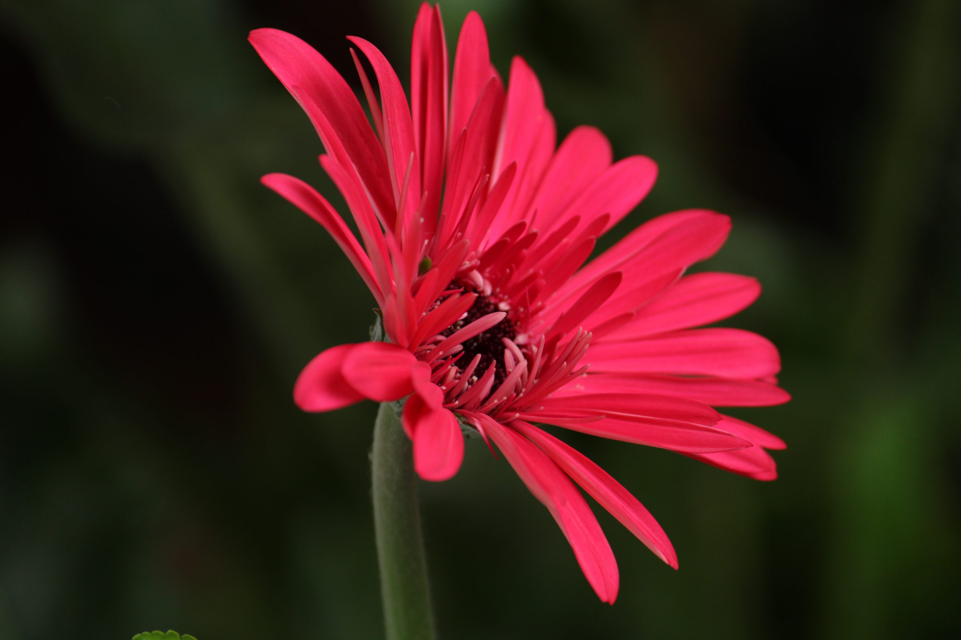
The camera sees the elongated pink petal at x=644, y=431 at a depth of fifteen centimetres.
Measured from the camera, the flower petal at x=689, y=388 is seventeen centimetres away.
